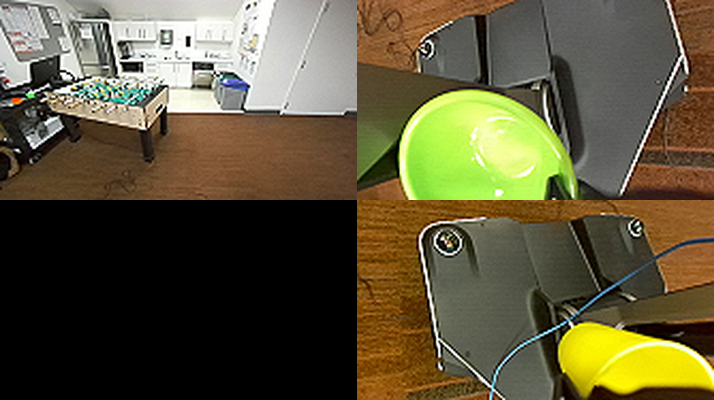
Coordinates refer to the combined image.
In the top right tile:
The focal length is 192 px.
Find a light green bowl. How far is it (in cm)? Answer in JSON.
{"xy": [485, 149], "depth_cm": 16.3}
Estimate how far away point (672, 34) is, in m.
0.333
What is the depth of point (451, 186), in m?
0.150
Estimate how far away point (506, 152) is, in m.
0.160
